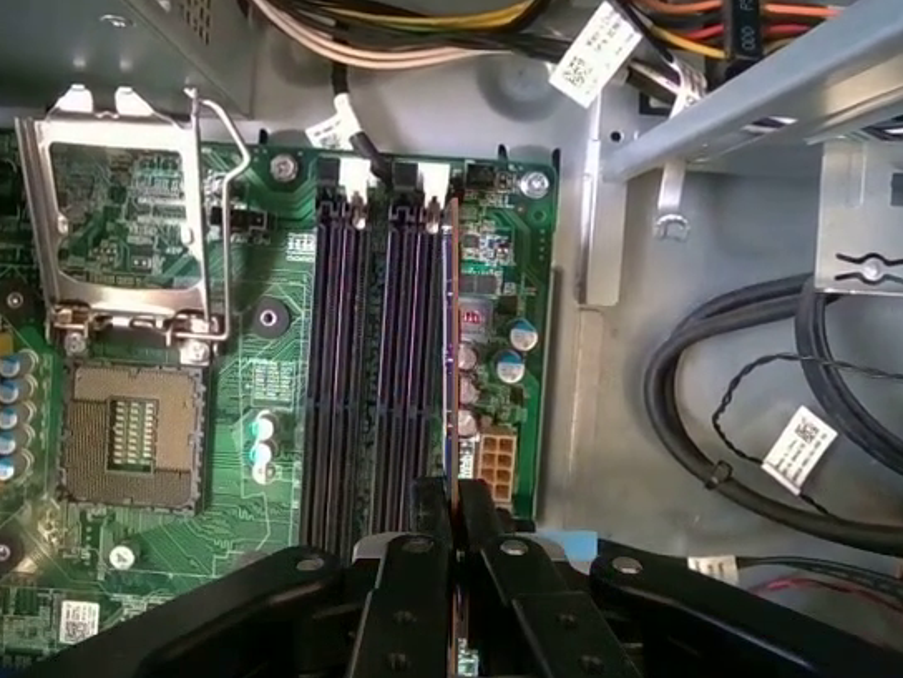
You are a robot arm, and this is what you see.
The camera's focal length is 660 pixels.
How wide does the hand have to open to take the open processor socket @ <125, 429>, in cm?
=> Just about 4.0 cm.
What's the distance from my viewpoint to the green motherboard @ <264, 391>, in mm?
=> Roughly 192 mm.
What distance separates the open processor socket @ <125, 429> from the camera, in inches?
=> 7.5 in or so.
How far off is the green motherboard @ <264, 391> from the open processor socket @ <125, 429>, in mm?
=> Roughly 43 mm.
